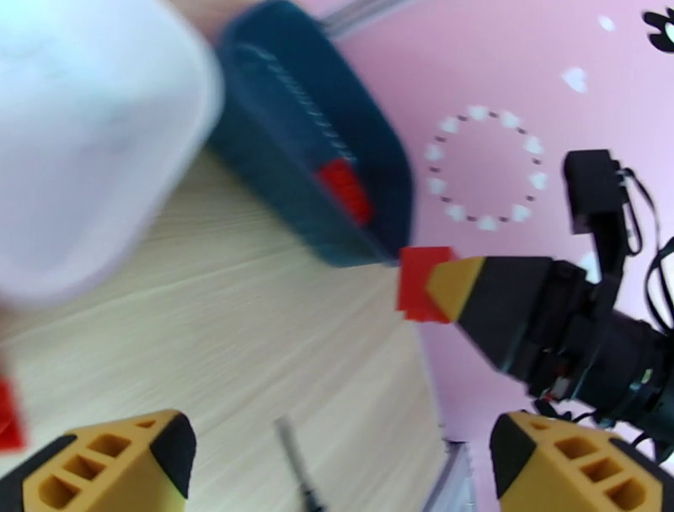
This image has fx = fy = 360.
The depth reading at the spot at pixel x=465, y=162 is 44 cm.
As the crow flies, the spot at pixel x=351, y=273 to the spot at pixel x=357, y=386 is 11 cm.
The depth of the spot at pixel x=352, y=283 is 35 cm.
